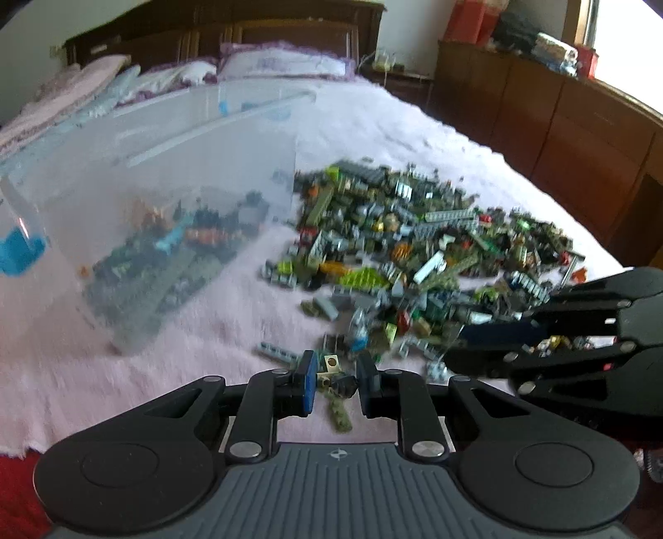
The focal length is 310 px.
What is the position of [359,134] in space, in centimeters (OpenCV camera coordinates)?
(4.5, -33.0, 62.6)

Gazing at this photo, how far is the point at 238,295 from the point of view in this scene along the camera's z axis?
0.255m

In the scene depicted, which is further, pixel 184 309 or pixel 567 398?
pixel 184 309

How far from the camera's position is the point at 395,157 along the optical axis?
1.762ft

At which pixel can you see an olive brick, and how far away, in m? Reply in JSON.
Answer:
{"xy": [337, 411], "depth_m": 0.192}

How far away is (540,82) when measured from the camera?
1.006 metres

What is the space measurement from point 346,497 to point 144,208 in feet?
0.606

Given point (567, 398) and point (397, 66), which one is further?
point (397, 66)

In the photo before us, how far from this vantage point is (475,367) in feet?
0.549

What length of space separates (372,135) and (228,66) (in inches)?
49.09

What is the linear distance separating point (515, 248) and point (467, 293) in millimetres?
118

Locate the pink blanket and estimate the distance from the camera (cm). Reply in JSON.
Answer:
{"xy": [186, 344], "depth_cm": 21.5}

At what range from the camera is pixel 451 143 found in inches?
26.07

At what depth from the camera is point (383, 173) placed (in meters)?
0.435

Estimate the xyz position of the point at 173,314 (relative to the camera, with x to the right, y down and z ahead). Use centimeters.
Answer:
(-13.7, 2.4, 23.0)

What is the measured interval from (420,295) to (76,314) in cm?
32.1

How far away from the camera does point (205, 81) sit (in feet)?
3.699

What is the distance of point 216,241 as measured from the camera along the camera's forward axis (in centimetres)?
24.8

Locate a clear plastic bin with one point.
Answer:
(165, 174)

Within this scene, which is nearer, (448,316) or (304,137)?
(448,316)
